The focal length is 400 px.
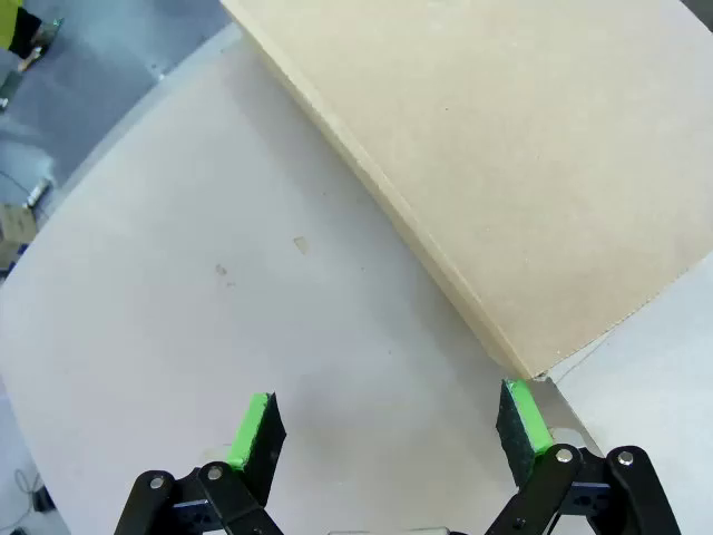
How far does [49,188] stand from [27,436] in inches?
68.82

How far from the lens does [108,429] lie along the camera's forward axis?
27.1cm

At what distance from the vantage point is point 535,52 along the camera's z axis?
0.389ft

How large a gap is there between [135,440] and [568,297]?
30.8 centimetres

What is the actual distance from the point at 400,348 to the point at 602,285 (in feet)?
0.465

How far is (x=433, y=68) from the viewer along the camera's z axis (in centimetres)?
13.3

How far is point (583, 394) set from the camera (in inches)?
4.92

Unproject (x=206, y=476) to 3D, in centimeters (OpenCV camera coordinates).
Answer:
(-3.9, 5.2, 9.1)

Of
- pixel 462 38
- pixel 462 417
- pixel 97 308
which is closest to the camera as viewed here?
pixel 462 38

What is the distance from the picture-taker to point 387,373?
23.6 centimetres

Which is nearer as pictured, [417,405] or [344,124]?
[344,124]

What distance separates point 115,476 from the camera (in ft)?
0.870

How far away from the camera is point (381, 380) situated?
0.236 m

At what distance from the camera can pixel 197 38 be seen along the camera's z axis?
1.427 metres

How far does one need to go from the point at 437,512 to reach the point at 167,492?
0.628 feet

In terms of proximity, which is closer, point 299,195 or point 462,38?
point 462,38

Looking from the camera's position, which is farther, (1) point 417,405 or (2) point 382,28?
(1) point 417,405

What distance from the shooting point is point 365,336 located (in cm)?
24.1

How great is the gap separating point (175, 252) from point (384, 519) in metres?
0.234

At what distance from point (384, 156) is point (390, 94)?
0.080 feet

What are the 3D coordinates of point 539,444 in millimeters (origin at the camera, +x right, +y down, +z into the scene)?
(50, 46, 96)

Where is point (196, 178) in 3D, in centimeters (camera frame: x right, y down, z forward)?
(-11.9, -7.0, 27.9)

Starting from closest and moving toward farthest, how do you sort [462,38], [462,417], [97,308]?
1. [462,38]
2. [462,417]
3. [97,308]
